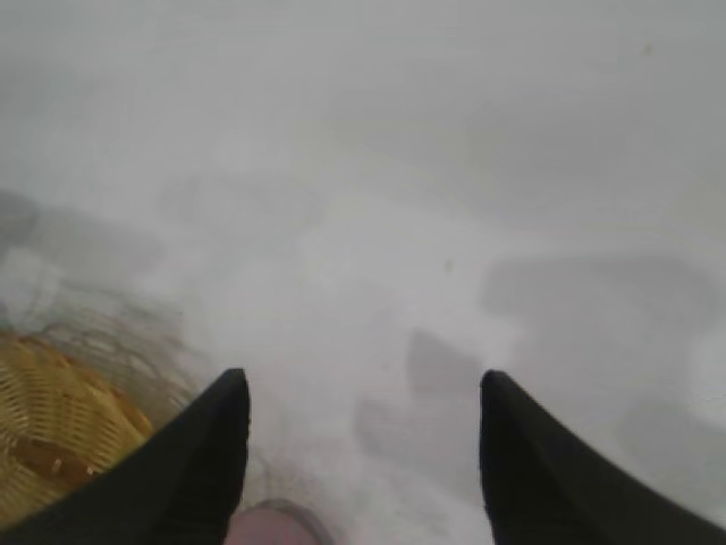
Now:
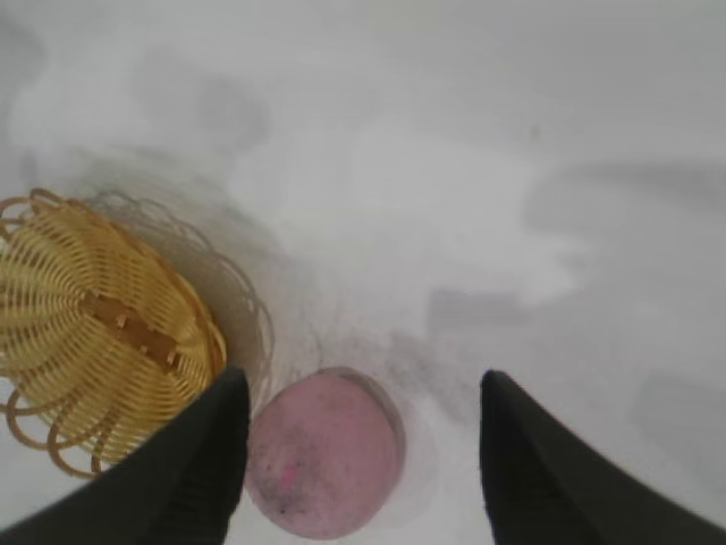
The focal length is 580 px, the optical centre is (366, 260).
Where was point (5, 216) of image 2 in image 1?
out of view
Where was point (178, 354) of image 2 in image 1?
hidden
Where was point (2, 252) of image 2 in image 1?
out of view
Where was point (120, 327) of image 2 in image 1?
[56, 473]
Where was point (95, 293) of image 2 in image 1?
[29, 438]
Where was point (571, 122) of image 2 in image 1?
[481, 263]
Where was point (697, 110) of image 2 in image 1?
[584, 254]
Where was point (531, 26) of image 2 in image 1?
[441, 182]
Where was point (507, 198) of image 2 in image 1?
[431, 332]
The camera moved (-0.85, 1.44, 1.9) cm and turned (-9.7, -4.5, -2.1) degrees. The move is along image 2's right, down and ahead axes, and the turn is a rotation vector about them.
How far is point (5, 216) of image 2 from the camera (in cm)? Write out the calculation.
Match in image 1: out of view, so can't triangulate
Depth by eye: about 29.5 cm
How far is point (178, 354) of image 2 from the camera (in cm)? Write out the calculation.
Match in image 1: hidden, so can't triangulate
Depth by eye: about 28.2 cm
